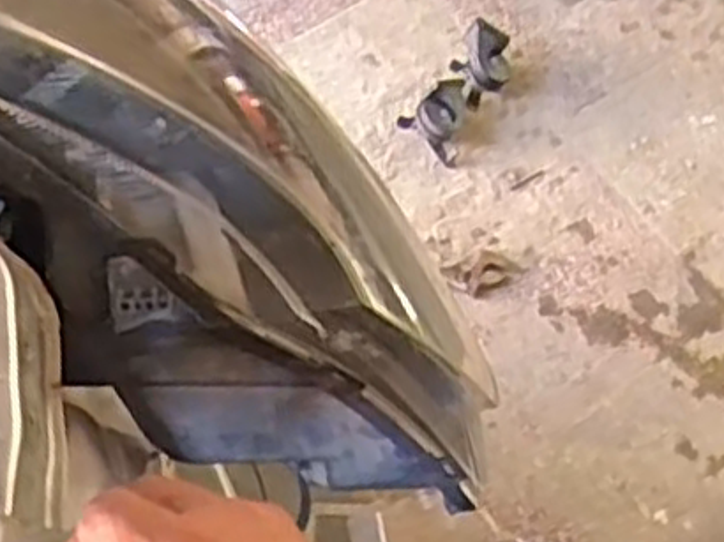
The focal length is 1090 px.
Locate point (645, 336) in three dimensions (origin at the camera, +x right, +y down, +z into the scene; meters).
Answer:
(0.423, 0.098, 1.620)

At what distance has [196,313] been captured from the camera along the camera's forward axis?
527mm

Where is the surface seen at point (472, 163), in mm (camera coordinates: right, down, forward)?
(177, -170, 1761)

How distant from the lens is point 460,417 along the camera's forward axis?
0.59 meters

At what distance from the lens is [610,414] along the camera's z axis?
5.121 ft

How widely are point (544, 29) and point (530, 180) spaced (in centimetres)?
31.3

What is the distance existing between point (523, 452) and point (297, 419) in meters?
1.01

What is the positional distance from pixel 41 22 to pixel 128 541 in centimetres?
28.9

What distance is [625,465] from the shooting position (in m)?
1.53

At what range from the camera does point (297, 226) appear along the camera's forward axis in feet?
1.86

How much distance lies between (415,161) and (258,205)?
1208 mm

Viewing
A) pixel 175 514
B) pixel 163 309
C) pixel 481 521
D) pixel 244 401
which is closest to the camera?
pixel 175 514

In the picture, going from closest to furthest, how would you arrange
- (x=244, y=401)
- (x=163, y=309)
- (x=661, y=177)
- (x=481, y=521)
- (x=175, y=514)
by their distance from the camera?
(x=175, y=514), (x=163, y=309), (x=244, y=401), (x=481, y=521), (x=661, y=177)

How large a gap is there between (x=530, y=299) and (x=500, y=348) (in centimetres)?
9.7

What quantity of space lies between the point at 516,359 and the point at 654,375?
20.3 cm

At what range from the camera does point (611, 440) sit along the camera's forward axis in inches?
60.71

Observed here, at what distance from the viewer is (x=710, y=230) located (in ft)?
5.62

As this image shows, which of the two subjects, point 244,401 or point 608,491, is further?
point 608,491

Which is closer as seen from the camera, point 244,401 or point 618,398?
point 244,401

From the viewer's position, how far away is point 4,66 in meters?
0.56

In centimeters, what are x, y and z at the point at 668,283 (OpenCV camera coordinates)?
(46.9, 2.0, 166.7)

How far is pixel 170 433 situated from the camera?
0.59m

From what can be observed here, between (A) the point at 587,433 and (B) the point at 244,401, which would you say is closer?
(B) the point at 244,401
